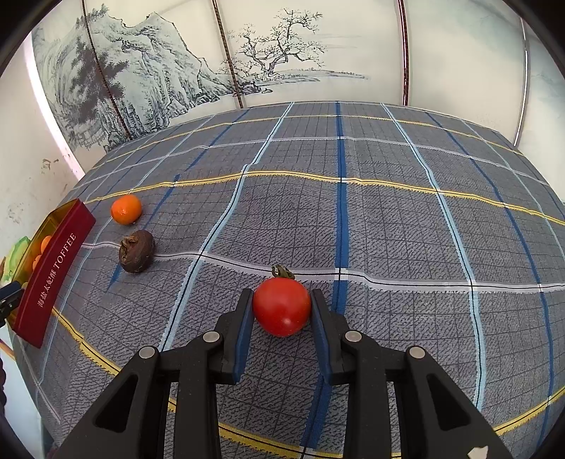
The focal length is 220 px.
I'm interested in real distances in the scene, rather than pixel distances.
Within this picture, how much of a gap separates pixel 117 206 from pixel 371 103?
19.96 inches

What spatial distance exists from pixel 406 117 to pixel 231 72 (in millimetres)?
503

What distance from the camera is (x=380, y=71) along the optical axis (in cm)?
40.4

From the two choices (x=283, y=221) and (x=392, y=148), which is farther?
(x=392, y=148)

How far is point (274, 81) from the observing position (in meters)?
0.50

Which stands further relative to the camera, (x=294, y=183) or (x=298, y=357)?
(x=294, y=183)

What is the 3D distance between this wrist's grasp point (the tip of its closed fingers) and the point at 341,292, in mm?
36

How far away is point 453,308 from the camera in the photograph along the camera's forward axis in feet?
0.34

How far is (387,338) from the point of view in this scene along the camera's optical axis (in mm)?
105

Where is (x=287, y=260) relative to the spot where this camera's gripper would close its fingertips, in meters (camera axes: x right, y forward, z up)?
(0.003, 0.024, 0.022)

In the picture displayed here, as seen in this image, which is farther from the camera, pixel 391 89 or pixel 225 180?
pixel 391 89

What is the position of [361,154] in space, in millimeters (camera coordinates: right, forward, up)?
(97, 235, 102)

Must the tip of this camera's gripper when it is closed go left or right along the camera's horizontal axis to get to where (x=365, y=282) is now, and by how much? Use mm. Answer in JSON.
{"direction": "right", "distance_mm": 53}

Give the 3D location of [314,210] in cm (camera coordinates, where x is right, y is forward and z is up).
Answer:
(2.8, 18.1, 2.4)

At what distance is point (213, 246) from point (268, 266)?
0.05 meters

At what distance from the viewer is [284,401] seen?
0.09 metres

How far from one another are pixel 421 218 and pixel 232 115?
17.81 inches

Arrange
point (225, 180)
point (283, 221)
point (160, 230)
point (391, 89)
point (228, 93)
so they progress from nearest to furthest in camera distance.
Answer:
1. point (283, 221)
2. point (160, 230)
3. point (225, 180)
4. point (391, 89)
5. point (228, 93)

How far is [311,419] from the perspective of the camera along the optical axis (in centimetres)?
8.3

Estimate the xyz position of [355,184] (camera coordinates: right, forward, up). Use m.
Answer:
(0.072, 0.197, 0.053)

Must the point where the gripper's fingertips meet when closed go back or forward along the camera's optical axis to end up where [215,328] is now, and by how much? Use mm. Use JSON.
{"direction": "back", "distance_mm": 43}

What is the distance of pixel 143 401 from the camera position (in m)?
0.04

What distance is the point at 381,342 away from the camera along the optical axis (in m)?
0.10

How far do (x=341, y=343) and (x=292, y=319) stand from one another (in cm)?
3.3

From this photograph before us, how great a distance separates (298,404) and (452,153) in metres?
0.35

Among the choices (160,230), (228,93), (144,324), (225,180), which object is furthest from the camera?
(228,93)

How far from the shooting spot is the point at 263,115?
39.6 centimetres
